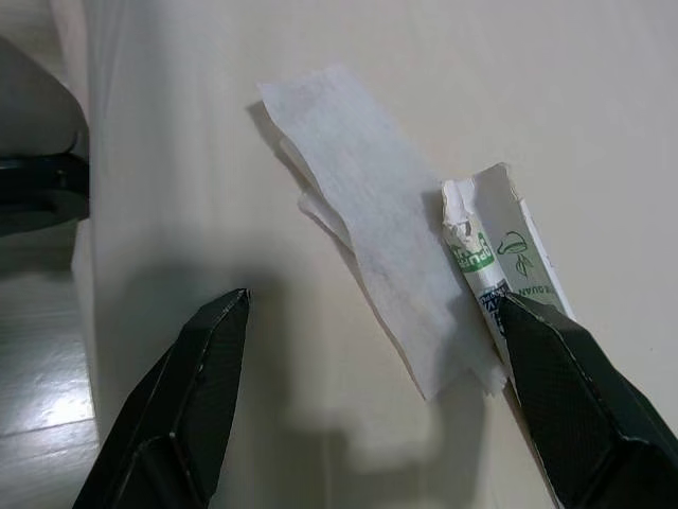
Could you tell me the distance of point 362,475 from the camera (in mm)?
104

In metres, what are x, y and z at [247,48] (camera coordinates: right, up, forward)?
(-0.029, 0.063, 0.135)

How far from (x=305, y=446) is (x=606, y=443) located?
63 millimetres

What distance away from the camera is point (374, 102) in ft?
0.459

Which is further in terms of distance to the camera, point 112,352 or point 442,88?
point 442,88

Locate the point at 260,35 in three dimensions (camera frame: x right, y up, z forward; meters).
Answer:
(-0.025, 0.069, 0.139)

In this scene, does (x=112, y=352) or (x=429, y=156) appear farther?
(x=429, y=156)

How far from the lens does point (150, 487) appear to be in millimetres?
65

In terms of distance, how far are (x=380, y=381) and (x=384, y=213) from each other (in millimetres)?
46

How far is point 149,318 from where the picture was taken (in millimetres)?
103

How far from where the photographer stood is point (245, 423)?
0.100 metres

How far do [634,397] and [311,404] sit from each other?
0.067 m

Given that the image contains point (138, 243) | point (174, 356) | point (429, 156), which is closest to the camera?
point (174, 356)

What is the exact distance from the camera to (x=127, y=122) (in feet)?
0.395

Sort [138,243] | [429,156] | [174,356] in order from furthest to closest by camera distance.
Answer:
1. [429,156]
2. [138,243]
3. [174,356]

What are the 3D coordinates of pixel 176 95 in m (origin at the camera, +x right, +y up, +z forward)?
(-0.046, 0.043, 0.122)

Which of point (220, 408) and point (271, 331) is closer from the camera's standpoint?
point (220, 408)

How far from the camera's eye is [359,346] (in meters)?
0.114

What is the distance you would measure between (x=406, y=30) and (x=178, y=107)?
0.094 metres

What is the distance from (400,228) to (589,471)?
0.232 feet

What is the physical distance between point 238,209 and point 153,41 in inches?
2.33

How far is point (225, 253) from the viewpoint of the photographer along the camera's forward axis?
0.364 feet

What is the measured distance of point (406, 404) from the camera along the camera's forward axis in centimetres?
11.3
